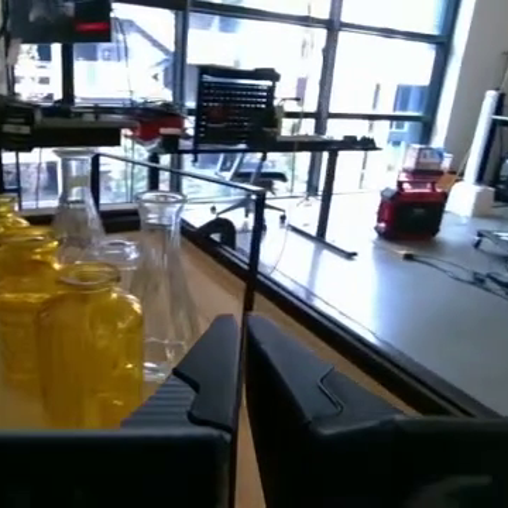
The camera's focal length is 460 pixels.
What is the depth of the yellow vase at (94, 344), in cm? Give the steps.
Actual span ≈ 5.8 cm
Endpoints: (38, 347), (141, 343)
Span in the image = √((141 - 38)² + (347 - 343)²) = 103 px
Depth = focal length · actual span / span in the image = 460 · 5.8 / 103 = 25.9 cm
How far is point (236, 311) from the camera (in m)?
0.53
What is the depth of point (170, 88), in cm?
370.6
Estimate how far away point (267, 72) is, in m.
2.51
